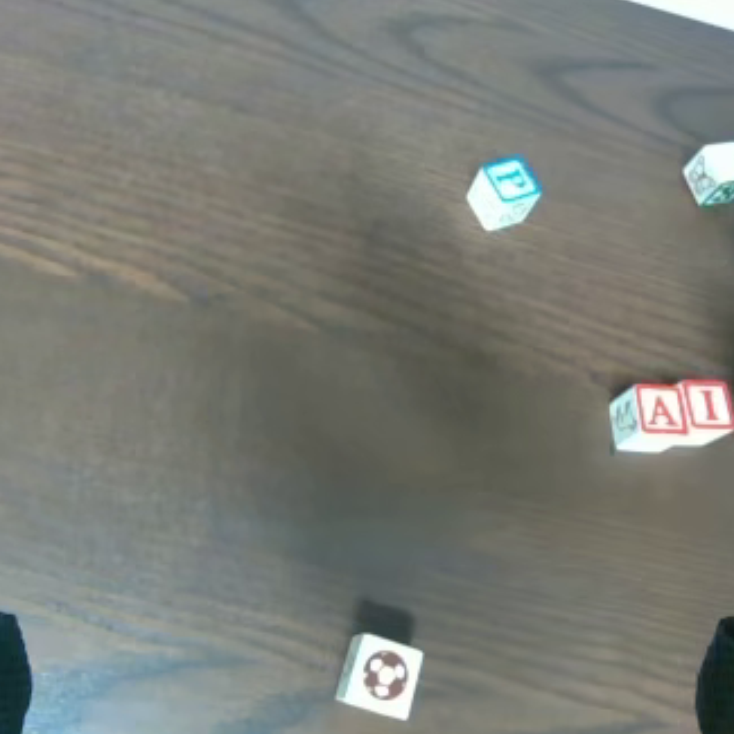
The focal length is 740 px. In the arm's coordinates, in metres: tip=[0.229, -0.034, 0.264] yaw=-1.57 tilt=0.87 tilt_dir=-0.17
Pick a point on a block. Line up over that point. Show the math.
Block: pixel (380, 667)
Where the gripper would land: (236, 687)
Gap right in the picture ≈ 0.063 m
Gap up in the picture ≈ 0.008 m
Picture right, in the arm's axes = (cos(yaw), sin(yaw)) = (cos(-1.57), sin(-1.57)) = (0.001, -1.000)
Picture up, in the arm's axes = (-sin(yaw), cos(yaw)) = (1.000, 0.001)
Move = gap right × picture right + gap up × picture up = 0.063 × (0.001, -1.000) + 0.008 × (1.000, 0.001) = (0.008, -0.063) m
New position = tip + move = (0.229, -0.034) + (0.008, -0.063) = (0.237, -0.097) m
Length of the move = √(0.008² + (-0.063)²) = 0.064 m
Lined up before the move (within 0.02 m)? 0.064 ≥ 0.02, so no
